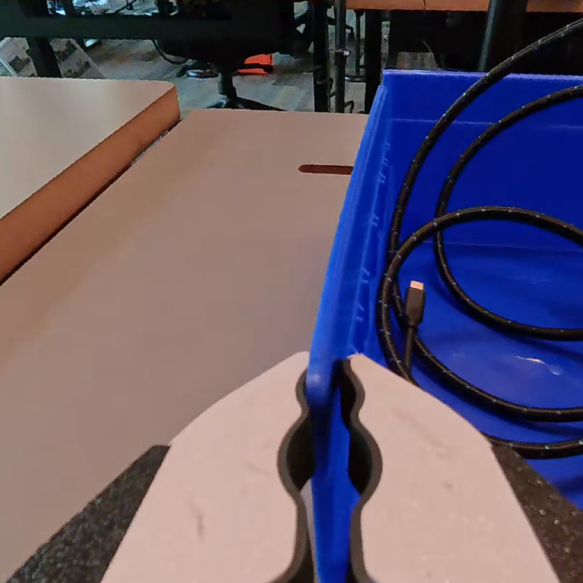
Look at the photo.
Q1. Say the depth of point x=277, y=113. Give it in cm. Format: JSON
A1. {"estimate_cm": 65.2}

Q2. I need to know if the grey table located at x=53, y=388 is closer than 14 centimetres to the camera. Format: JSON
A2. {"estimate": false}

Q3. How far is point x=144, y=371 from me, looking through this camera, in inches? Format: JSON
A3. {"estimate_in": 10.9}

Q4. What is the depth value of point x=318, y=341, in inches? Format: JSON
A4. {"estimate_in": 5.0}

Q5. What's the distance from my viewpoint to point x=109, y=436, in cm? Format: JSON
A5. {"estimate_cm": 23.7}

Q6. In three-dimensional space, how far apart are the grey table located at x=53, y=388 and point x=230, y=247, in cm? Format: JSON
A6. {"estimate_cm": 16.2}

